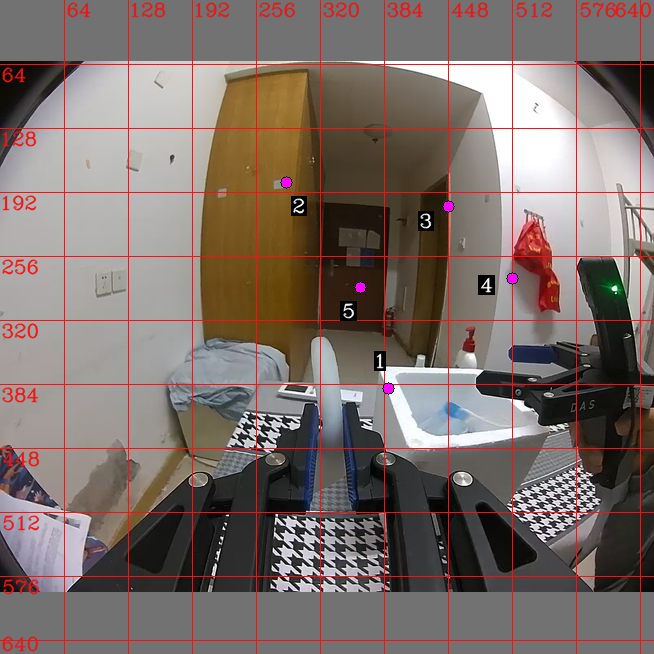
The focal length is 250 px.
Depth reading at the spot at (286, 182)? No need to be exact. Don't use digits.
Four feet

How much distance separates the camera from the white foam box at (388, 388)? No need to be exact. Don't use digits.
One foot

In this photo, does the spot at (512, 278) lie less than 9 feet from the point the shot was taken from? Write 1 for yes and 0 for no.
1

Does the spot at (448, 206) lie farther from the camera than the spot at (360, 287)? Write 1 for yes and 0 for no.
0

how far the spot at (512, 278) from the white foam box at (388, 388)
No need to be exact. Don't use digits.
Five feet

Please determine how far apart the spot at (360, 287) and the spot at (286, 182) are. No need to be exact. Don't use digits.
Nine feet

